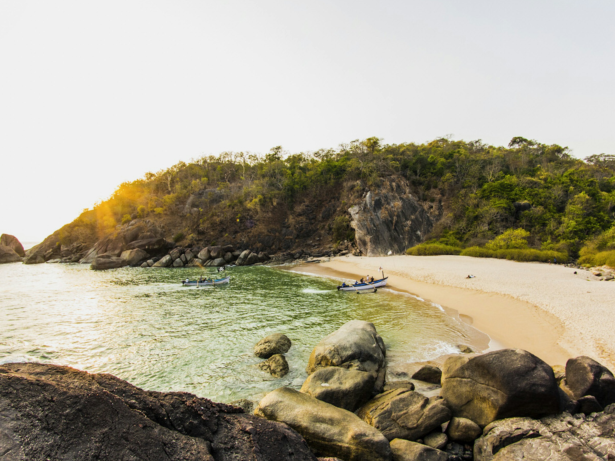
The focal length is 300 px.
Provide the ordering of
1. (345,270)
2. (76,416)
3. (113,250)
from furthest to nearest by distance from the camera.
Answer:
(113,250), (345,270), (76,416)

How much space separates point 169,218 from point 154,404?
72.0m

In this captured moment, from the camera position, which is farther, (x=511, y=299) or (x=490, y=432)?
(x=511, y=299)

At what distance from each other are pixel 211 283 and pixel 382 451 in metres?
29.4

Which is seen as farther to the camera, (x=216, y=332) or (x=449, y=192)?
(x=449, y=192)

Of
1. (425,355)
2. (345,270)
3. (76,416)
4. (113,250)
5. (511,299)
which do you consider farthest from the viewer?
(113,250)

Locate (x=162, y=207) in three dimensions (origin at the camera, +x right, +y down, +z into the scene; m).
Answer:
(-33.42, -5.11, 71.35)

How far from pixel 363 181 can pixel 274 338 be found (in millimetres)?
51061

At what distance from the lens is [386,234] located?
53042 mm

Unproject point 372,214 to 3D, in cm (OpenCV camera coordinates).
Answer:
(1171, -280, 5446)

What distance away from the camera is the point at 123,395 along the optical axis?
3916mm

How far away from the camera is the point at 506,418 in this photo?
7.08m

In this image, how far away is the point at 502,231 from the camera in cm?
4784

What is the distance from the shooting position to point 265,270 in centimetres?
4408

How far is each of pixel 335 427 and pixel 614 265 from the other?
38315mm

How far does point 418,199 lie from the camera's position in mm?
59598

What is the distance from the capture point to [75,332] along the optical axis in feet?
59.8

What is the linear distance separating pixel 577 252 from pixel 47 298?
205ft

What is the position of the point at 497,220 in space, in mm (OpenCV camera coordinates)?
(31248, -1525, 49296)

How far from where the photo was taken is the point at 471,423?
280 inches

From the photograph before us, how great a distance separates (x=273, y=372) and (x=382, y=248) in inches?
1664

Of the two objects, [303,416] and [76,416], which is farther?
[303,416]

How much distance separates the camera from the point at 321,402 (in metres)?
7.19
